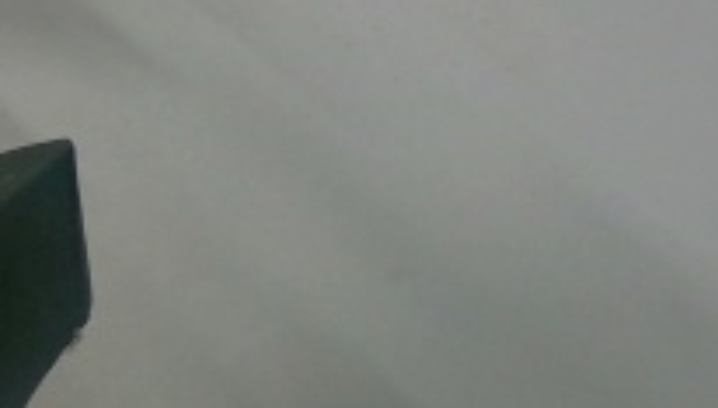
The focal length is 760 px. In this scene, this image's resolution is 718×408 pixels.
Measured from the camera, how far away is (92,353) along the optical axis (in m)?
0.152

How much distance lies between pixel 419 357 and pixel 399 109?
62 mm

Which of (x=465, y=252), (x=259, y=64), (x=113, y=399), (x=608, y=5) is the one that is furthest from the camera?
(x=608, y=5)

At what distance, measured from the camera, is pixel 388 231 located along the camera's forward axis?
171 millimetres

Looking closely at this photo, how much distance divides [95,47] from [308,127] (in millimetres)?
59

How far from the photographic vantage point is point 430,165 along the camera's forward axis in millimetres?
180

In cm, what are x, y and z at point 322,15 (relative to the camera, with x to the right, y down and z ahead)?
(-1.0, -5.1, 20.1)

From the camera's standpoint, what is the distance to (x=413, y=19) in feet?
0.667

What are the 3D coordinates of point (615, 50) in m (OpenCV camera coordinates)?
(0.071, -0.042, 0.204)

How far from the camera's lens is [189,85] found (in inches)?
7.34

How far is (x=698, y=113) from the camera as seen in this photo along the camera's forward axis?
195mm

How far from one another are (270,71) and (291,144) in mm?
23

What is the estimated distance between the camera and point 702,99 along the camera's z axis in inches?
7.78

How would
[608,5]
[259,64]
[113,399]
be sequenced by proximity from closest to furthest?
[113,399], [259,64], [608,5]

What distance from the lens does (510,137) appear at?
0.612 ft

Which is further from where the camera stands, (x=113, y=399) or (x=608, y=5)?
(x=608, y=5)

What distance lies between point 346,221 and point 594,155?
2.54 inches

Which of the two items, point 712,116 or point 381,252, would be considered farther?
point 712,116

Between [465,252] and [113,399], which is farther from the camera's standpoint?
[465,252]

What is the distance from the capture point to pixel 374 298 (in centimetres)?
16.3

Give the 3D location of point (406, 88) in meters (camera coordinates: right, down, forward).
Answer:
(0.012, -0.030, 0.191)

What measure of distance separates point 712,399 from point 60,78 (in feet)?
0.536

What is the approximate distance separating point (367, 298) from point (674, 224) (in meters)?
0.075
